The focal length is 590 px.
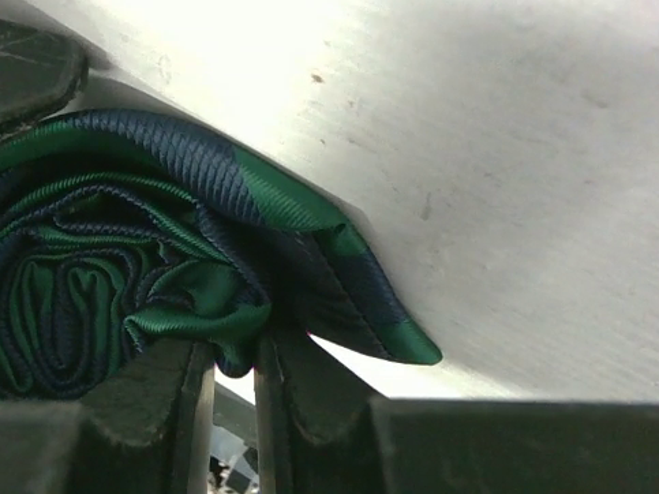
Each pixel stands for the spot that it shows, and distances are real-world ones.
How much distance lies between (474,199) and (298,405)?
0.116 ft

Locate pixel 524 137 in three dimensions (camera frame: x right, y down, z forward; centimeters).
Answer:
(2.1, -1.2, 6.8)

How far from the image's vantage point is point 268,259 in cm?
11.5

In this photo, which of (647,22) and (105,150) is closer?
(647,22)

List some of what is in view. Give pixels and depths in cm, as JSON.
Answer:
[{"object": "tight roll", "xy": [68, 281], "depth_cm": 12.1}]

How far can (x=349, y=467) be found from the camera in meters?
0.041

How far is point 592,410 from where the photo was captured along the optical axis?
1.43 inches

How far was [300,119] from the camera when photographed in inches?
3.31

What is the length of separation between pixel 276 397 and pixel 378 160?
0.036 meters

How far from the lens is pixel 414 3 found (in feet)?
0.195

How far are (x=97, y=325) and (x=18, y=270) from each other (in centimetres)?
2.1

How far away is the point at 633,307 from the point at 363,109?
4.5 cm

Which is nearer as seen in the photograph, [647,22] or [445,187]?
[647,22]

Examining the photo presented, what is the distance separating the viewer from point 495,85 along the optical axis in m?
0.064

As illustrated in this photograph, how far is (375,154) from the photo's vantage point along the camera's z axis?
0.272 feet

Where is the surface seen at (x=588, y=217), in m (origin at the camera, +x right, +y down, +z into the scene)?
(0.030, -0.004, 0.075)

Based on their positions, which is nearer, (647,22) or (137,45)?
(647,22)

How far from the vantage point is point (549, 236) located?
8.1cm
